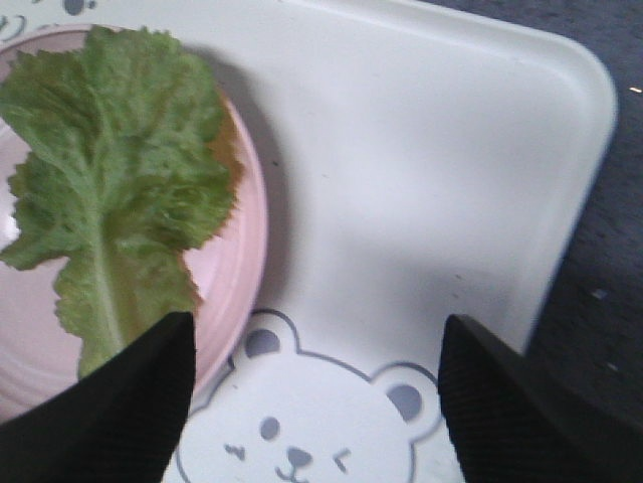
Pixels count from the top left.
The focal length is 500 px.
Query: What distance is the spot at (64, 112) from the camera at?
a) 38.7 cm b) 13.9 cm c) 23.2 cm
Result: c
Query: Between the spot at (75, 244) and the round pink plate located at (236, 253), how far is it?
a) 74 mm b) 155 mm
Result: a
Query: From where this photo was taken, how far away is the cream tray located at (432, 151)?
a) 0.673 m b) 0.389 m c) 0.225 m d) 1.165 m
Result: c
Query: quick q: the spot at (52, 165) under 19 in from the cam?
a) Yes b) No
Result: a
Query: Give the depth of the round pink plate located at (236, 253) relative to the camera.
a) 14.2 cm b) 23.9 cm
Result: b
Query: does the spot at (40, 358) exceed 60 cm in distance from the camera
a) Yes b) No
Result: b
